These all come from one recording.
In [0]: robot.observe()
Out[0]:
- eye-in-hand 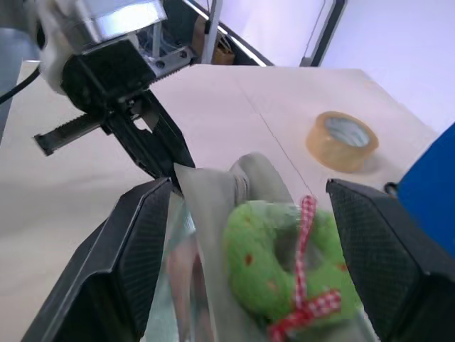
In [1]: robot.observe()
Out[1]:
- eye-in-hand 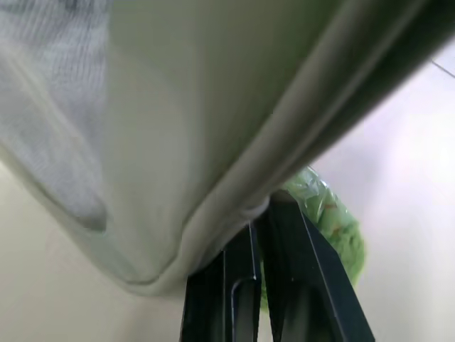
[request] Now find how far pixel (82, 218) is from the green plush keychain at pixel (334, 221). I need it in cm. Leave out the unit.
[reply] 8.4
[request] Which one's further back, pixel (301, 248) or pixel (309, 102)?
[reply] pixel (309, 102)
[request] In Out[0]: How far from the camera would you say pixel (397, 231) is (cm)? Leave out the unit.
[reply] 6.4
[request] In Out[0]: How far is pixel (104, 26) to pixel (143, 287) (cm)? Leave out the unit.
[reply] 12.7
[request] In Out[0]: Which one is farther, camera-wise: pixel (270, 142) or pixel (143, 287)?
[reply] pixel (270, 142)
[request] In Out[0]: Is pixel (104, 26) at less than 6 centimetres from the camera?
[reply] No
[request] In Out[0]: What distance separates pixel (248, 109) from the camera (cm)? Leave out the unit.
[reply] 51.6
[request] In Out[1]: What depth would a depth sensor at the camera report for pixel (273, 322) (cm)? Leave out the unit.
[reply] 6.9
